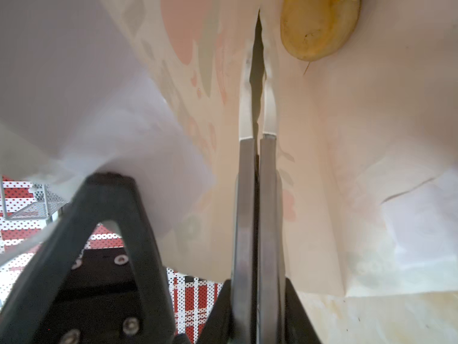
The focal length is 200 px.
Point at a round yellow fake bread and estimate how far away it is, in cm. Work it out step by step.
Location: (317, 28)
Edges: (280, 30), (354, 30)
Size in the image = 354 - 280 = 74 px
Real size ≈ 6.6 cm
Depth = focal length * real size / size in the image = 200 * 6.6 / 74 = 17.8 cm
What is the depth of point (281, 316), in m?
0.07
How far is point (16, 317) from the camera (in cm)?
7.1
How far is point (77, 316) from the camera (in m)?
0.09
